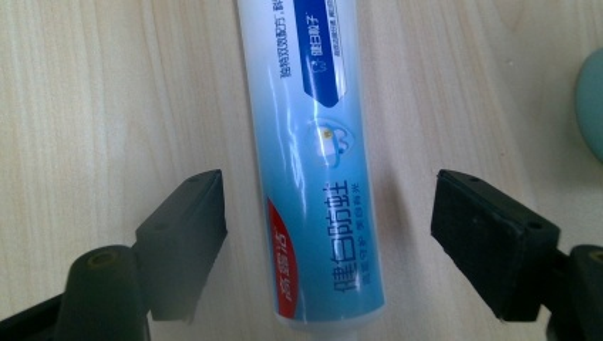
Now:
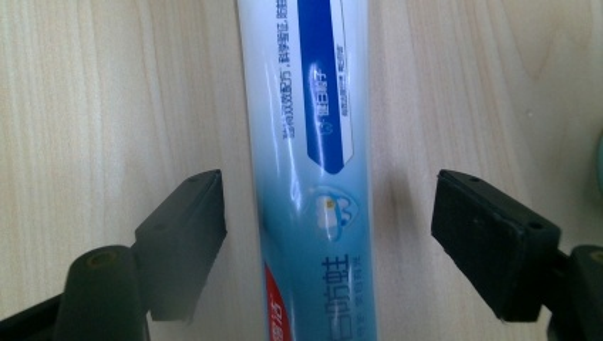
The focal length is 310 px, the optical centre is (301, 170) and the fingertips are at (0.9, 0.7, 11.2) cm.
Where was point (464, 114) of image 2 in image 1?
[449, 65]
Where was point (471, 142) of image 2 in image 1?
[458, 91]
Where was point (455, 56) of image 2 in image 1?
[438, 12]
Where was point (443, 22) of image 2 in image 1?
out of view
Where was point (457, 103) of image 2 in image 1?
[442, 55]
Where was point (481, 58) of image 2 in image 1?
[462, 14]
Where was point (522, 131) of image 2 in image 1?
[504, 78]
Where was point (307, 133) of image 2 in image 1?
[303, 71]
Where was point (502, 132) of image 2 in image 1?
[486, 81]
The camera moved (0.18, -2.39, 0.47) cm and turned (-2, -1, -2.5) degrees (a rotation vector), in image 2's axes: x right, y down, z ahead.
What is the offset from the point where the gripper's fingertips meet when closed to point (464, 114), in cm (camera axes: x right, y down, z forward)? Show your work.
In image 1: (449, 65)
Lens distortion: small
With the camera's turn undone = (449, 65) rotated by (2, 1, 2.5) degrees = (462, 59)
Parallax in y = 59 − 114 = -55 px
Pixels from centre = 59 − 170 = -111 px
Depth = (focal length × move down − pixels from centre × move ahead) / parallax = (310 × (-2.39) − (-111) × 0.47) / (-55) = (-740.9 − (-52.17)) / (-55) = -688.73 / (-55) = 12.5 cm
Right of the camera = (x − centre x) × depth / focal length = (464 − 301) × 12.5 / 310 = 6.6 cm
Down from the camera = (y − centre y) × depth / focal length = (114 − 170) × 12.5 / 310 = -2.3 cm
Offset = (right, down, depth) − fingertips = (6.6, -2.3, 12.5) − (0.9, 0.7, 11.2) = (5.7, -3.0, 1.3) cm
Between the fingers? no
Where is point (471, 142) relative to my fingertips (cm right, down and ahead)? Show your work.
In image 1: (458, 91)
Lens distortion: small
With the camera's turn undone = (458, 91) rotated by (2, 1, 2.5) degrees = (470, 86)
Parallax in y = 86 − 142 = -56 px
Pixels from centre = 86 − 170 = -84 px
Depth = (focal length × move down − pixels from centre × move ahead) / parallax = (310 × (-2.39) − (-84) × 0.47) / (-56) = (-740.9 − (-39.48)) / (-56) = -701.42 / (-56) = 12.5 cm
Right of the camera = (x − centre x) × depth / focal length = (471 − 301) × 12.5 / 310 = 6.9 cm
Down from the camera = (y − centre y) × depth / focal length = (142 − 170) × 12.5 / 310 = -1.1 cm
Offset = (right, down, depth) − fingertips = (6.9, -1.1, 12.5) − (0.9, 0.7, 11.2) = (6.0, -1.8, 1.3) cm
Between the fingers? no
